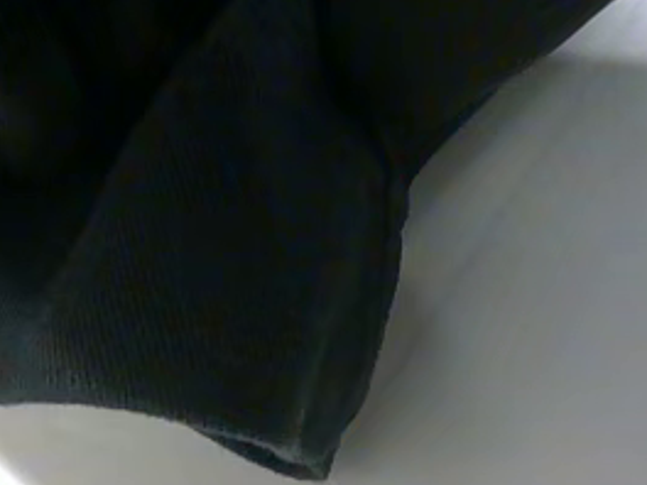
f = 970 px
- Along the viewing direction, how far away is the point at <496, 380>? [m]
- 0.132 m.
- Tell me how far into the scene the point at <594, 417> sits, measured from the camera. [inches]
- 4.9 in.
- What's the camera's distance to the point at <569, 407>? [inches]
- 5.0 in.
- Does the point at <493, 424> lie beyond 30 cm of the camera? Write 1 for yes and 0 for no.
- 0
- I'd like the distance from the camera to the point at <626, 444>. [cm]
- 12.1 cm.
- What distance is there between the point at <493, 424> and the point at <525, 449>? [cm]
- 0.5 cm.
